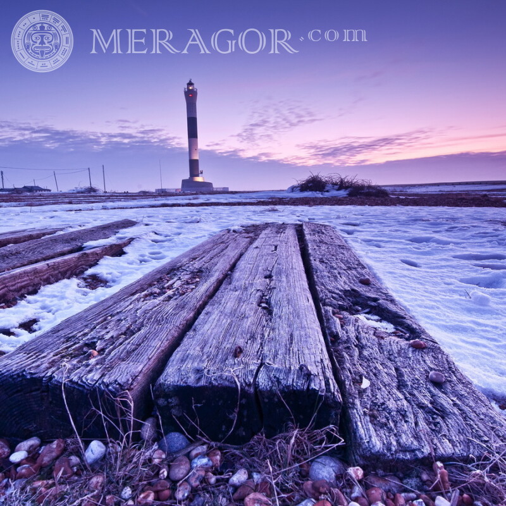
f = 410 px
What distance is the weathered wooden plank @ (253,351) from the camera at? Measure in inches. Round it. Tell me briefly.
The depth of the weathered wooden plank @ (253,351) is 43 inches.
